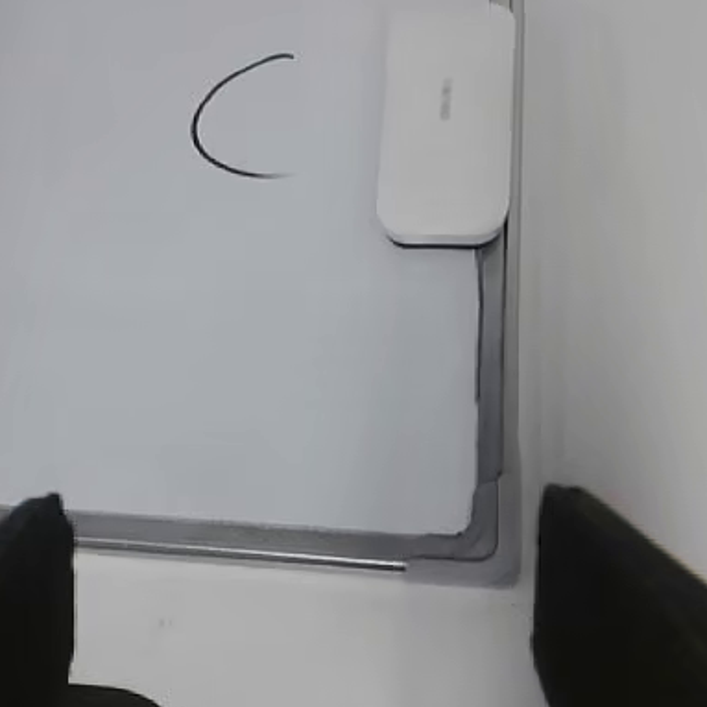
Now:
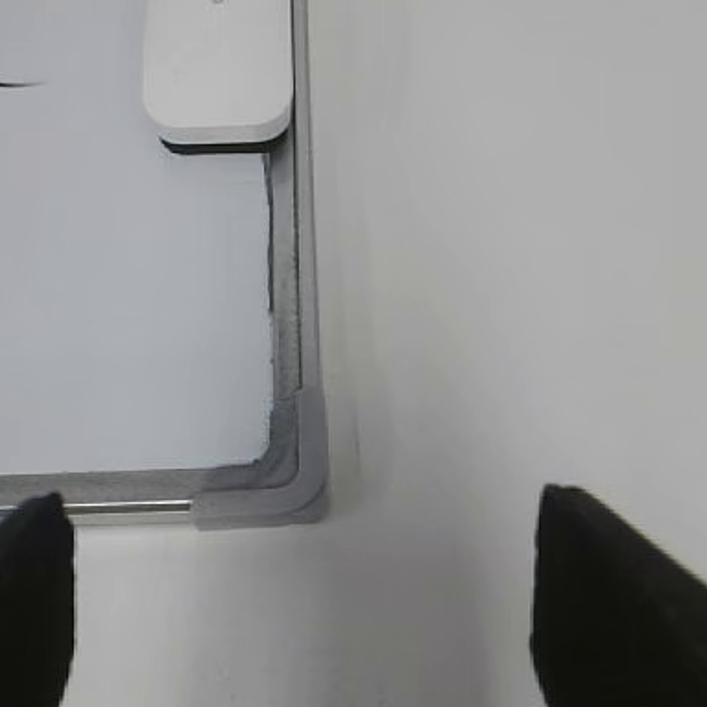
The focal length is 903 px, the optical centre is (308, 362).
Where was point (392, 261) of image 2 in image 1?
[587, 357]
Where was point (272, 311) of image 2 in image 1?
[478, 399]
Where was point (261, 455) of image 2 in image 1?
[464, 528]
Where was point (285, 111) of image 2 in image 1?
[499, 223]
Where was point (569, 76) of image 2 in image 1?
out of view
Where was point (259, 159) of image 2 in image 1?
[473, 255]
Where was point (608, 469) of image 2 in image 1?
out of view
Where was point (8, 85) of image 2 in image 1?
[259, 176]
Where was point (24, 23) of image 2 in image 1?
[272, 116]
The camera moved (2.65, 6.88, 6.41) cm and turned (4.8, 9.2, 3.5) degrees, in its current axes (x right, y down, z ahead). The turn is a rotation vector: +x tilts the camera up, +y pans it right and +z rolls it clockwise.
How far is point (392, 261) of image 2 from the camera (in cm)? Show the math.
Same point in image 1: (587, 357)
Lens distortion: small
Corrected for the turn = (587, 357) rotated by (-4.8, -9.2, -3.5) degrees = (436, 420)
Parallax in y = 420 − 261 = 159 px
Pixels from centre = 420 − 362 = 58 px
Depth = (focal length × move down − pixels from centre × move ahead) / parallax = (903 × 6.88 − 58 × 6.41) / 159 = (6212.64 − 371.78) / 159 = 5840.86 / 159 = 36.7 cm
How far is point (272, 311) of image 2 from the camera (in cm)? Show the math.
Same point in image 1: (478, 399)
Lens distortion: small
Corrected for the turn = (478, 399) rotated by (-4.8, -9.2, -3.5) degrees = (336, 468)
Parallax in y = 468 − 311 = 157 px
Pixels from centre = 468 − 362 = 106 px
Depth = (focal length × move down − pixels from centre × move ahead) / parallax = (903 × 6.88 − 106 × 6.41) / 157 = (6212.64 − 679.46) / 157 = 5533.18 / 157 = 35.2 cm
